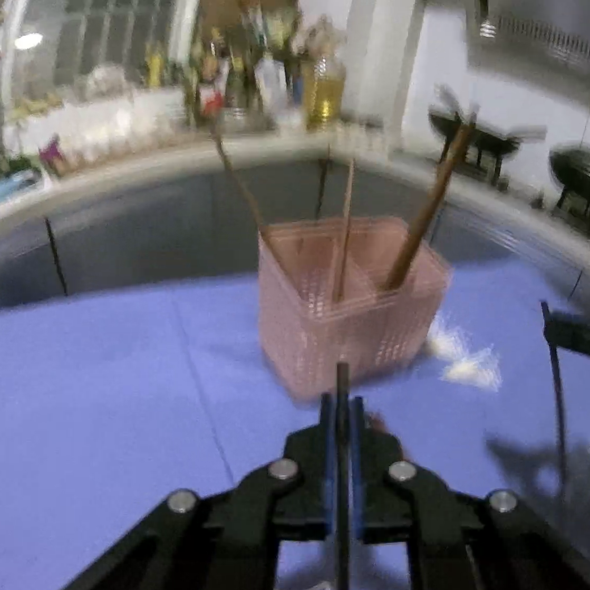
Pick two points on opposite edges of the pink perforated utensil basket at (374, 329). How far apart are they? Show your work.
Actual span ≈ 15.5 cm
Edges: (352, 218), (356, 381)
Span in pixels = √((356 − 352)² + (381 − 218)²) = 163 px
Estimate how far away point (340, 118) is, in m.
1.04
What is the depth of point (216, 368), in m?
0.29
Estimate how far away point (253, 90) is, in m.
0.85
